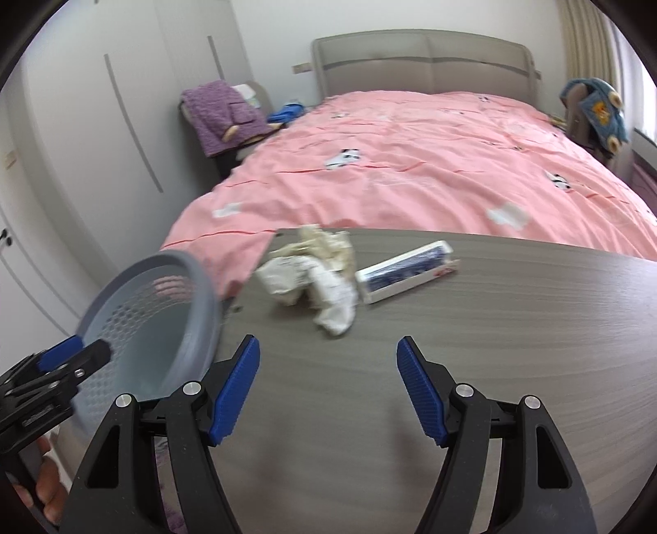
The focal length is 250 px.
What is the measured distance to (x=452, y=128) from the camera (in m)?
0.695

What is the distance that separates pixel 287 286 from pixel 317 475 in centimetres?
13.7

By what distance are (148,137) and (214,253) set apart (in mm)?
1205

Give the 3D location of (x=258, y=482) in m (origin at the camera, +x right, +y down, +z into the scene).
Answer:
(-0.046, 0.134, 0.117)

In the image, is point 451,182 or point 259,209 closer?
point 451,182

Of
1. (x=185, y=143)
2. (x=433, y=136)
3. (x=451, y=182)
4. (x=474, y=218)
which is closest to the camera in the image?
(x=474, y=218)

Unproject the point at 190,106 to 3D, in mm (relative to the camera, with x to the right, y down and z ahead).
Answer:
(-759, -921, 993)

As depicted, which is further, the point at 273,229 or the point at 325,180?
the point at 325,180

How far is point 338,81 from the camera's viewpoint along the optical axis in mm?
1613

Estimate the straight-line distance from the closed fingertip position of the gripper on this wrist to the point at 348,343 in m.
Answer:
0.054

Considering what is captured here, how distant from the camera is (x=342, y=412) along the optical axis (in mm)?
145

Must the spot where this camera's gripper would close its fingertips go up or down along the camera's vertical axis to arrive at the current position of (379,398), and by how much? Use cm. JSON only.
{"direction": "down", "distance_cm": 4.3}

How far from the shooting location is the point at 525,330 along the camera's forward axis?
0.148 m

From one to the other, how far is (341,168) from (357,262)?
1.244 feet

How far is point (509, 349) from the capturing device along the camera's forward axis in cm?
14.3

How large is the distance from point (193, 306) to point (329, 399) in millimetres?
137

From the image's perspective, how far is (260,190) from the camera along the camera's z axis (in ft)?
1.796

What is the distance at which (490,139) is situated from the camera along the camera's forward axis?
0.599 meters

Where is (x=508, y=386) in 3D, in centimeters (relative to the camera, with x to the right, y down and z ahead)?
(12.1, 7.6, 12.7)

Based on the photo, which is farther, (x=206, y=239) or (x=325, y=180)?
(x=325, y=180)

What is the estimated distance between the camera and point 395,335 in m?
0.176

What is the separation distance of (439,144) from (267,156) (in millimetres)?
538

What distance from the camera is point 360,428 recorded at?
135 mm

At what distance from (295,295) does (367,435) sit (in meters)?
0.118

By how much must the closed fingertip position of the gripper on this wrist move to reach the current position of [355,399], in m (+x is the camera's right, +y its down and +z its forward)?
(0.016, 0.044, 0.021)

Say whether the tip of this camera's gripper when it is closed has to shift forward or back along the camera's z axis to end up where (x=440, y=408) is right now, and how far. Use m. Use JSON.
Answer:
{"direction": "back", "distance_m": 0.063}

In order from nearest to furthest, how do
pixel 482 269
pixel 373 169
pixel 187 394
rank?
pixel 187 394, pixel 482 269, pixel 373 169
